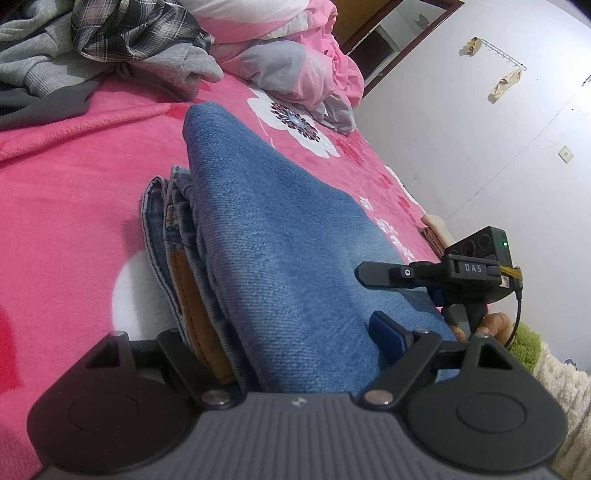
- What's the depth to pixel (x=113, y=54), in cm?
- 17.1 cm.
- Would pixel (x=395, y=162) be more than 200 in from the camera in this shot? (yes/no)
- No.
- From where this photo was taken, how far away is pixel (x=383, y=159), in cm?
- 181.9 cm.
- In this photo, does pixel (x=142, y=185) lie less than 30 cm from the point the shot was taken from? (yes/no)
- Yes.
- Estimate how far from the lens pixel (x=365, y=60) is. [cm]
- 247.5 cm.
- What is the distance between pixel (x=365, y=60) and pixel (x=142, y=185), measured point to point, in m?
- 3.253 m.
